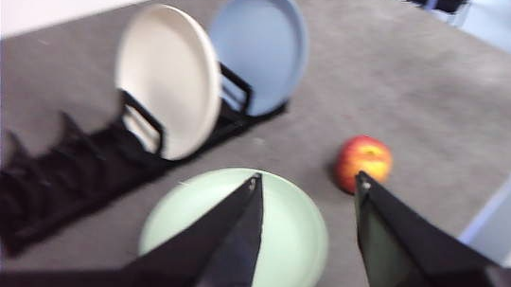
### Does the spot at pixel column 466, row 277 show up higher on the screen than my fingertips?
no

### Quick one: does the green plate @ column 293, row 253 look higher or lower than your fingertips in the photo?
lower

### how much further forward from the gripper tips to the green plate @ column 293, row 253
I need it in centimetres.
30.3

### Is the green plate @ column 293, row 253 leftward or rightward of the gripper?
left

